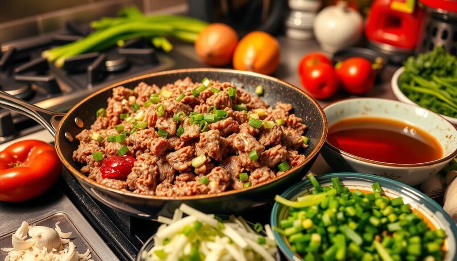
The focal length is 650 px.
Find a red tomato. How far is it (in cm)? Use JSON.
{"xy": [320, 80], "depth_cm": 88.5}
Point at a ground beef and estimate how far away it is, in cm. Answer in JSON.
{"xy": [180, 150], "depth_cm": 65.6}
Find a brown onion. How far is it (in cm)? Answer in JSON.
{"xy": [216, 44], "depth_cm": 96.7}
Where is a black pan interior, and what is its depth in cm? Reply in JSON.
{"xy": [221, 76], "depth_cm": 78.0}
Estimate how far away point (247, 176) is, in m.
0.650
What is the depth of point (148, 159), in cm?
65.6
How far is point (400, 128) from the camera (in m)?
0.766
